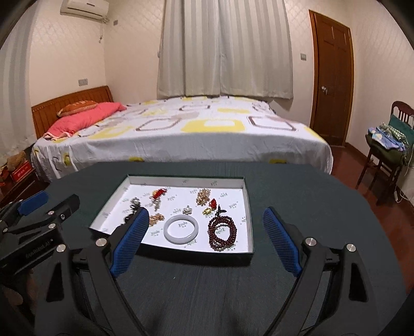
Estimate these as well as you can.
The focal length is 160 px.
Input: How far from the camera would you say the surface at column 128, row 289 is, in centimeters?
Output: About 17.8 centimeters
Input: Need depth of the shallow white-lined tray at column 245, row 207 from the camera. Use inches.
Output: About 12.9 inches
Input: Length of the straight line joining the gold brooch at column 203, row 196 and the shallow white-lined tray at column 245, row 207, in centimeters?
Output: About 10.5 centimeters
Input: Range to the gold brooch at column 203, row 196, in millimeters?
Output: About 378 millimeters
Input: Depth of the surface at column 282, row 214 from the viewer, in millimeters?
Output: About 319 millimeters
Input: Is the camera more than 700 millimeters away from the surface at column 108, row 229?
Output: No
